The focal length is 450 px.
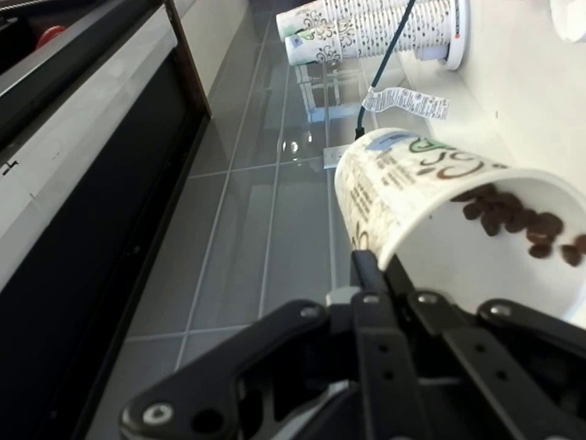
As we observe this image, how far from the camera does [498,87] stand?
83.1 cm

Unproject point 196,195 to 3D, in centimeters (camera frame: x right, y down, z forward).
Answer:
(-21.9, -5.6, 101.8)

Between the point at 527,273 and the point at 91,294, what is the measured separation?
0.66 metres

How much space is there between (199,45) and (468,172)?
152.2 centimetres

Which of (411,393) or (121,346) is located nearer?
(411,393)

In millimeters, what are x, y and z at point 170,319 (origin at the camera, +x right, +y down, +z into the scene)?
(-196, 159, 714)

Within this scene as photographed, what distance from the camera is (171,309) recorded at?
0.73 meters

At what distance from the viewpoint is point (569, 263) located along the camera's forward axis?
0.17 metres

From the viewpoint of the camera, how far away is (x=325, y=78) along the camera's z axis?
1.43m

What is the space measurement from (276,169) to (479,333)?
93.6 cm

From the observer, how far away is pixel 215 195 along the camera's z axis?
992 millimetres

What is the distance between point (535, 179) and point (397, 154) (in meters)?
0.06

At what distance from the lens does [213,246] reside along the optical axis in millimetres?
841

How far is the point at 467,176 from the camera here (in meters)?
0.15

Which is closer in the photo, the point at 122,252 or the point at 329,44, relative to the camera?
the point at 122,252

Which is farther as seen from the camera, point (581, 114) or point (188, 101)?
point (188, 101)

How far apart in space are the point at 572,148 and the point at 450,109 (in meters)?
0.48

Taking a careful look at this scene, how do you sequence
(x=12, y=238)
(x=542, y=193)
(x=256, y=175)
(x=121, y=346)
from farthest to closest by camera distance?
(x=256, y=175), (x=121, y=346), (x=12, y=238), (x=542, y=193)

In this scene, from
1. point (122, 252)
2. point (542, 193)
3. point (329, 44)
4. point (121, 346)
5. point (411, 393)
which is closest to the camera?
point (411, 393)

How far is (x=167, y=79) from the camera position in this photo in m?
1.15

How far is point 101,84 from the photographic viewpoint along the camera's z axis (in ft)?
2.42

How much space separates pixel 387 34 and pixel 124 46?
26.28 inches

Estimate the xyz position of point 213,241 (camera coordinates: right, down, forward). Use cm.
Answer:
(-15.1, 4.0, 85.6)
